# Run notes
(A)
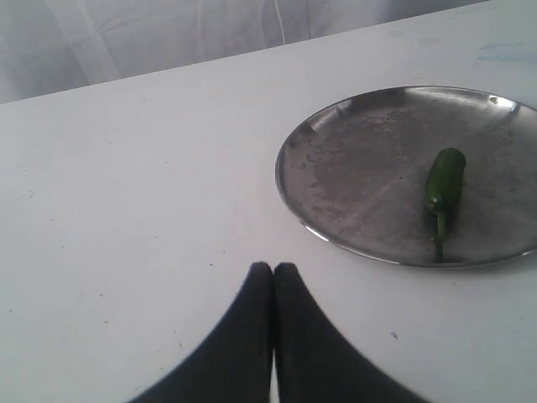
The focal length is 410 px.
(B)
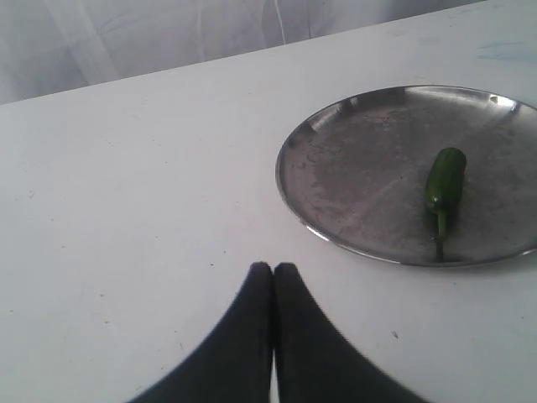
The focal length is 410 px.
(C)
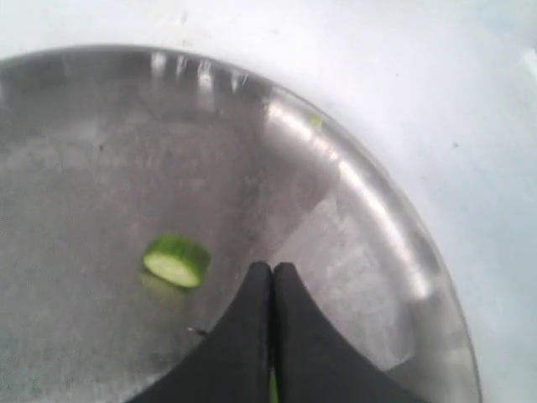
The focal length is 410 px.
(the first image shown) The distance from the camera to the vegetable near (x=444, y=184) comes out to 317 mm.
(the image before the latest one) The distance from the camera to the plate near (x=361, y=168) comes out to 388 mm.
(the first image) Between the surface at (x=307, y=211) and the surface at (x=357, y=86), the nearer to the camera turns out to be the surface at (x=307, y=211).
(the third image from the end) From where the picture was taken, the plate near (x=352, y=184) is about 371 mm away.
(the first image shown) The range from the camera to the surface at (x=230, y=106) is 554 mm.
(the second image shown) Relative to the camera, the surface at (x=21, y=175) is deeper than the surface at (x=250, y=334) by 406 mm.
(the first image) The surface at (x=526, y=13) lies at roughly 671 mm from the camera.
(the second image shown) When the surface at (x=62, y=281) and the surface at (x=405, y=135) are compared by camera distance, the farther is the surface at (x=405, y=135).
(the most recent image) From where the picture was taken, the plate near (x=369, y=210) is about 230 mm away.
